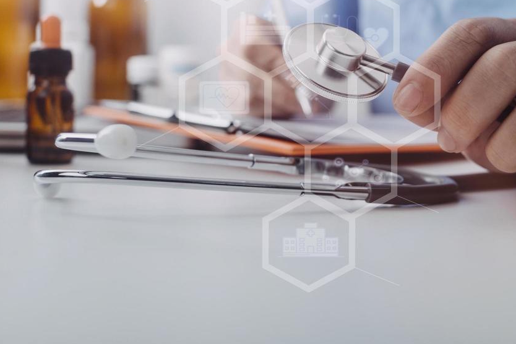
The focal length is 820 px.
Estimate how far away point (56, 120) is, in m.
0.424
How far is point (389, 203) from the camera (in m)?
0.344
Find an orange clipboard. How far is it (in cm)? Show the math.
Location: (264, 140)
Edge pixels: (84, 110), (447, 156)
Span in the image = √((447 - 84)² + (156 - 110)²) = 366 px
True span ≈ 18.8 cm
Depth = focal length · true span / span in the image = 820 · 18.8 / 366 = 42.1 cm
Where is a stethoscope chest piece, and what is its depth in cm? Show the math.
Location: (338, 62)
Edge pixels: (283, 42), (399, 80)
Span in the image = √((399 - 283)² + (80 - 42)²) = 122 px
True span ≈ 4.7 cm
Depth = focal length · true span / span in the image = 820 · 4.7 / 122 = 31.6 cm
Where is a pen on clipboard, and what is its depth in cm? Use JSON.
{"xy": [288, 75], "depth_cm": 50.5}
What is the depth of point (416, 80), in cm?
31.4
